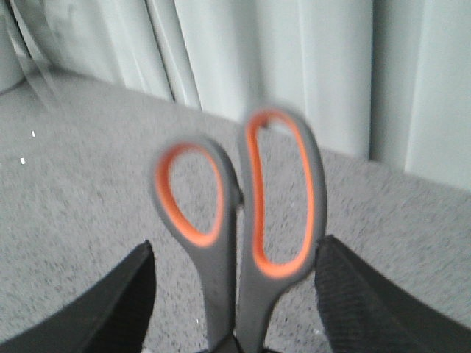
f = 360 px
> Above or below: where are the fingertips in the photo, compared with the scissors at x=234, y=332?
above
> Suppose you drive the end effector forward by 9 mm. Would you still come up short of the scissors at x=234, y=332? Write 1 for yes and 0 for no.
1
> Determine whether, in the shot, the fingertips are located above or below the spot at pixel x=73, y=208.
below
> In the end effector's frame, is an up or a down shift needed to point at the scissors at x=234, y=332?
down
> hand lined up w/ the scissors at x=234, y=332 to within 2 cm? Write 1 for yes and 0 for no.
0
